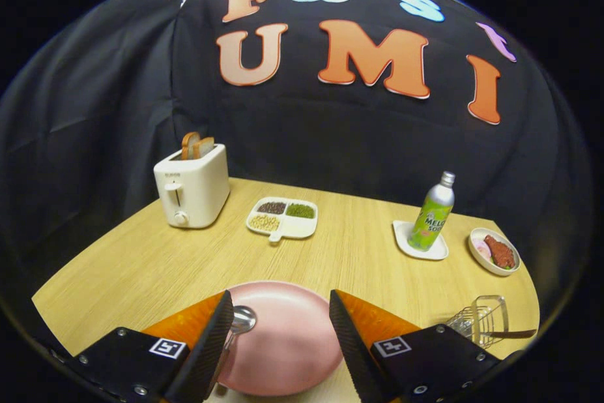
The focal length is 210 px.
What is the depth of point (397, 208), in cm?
60.2
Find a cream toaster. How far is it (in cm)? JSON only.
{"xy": [191, 188], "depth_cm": 41.1}
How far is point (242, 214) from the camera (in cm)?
54.8
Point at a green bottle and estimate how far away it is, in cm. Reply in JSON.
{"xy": [432, 212], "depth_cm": 35.6}
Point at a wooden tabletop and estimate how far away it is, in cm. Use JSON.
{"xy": [172, 265], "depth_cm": 36.0}
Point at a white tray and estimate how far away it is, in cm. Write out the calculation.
Location: (283, 218)
Edge pixels: (248, 216), (316, 224)
Size in the image = √((316 − 248)² + (224 − 216)²) = 68 px
Actual size ≈ 16.5 cm
Depth = focal length × actual size ÷ size in the image = 210 × 16.5 ÷ 68 = 51.0 cm
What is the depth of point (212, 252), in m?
0.408
